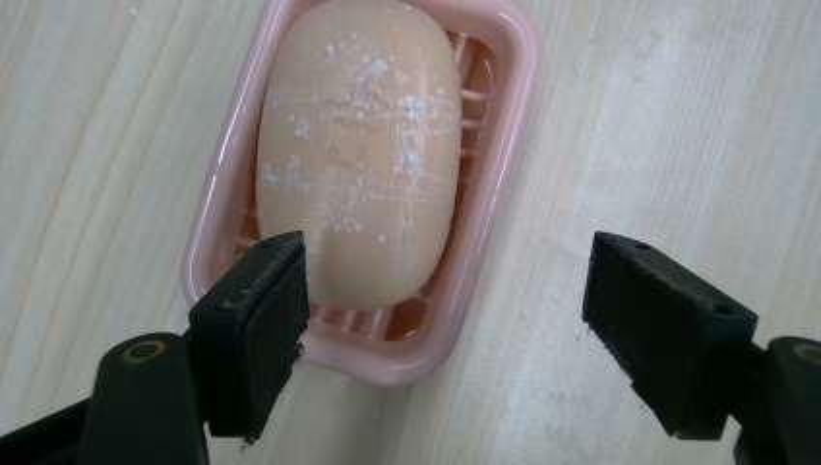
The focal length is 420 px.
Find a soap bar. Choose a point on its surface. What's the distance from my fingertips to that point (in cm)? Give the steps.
Where the fingertips would meet: at (446, 260), depth ≈ 11.4 cm
Soap bar: at (361, 128), depth ≈ 10.9 cm
Ahead = object depth - fingertip depth = 10.9 - 11.4 = -0.5 cm
Right of the fingertips ≈ -2.2 cm
Down from the fingertips ≈ -3.4 cm
Distance = √(ahead² + right² + down²) = √((-0.5)² + (-2.2)² + (-3.4)²) = 4.1 cm
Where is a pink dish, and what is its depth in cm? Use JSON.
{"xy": [386, 343], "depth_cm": 12.8}
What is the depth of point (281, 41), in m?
0.134
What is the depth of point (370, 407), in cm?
15.3
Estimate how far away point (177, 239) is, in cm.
15.4
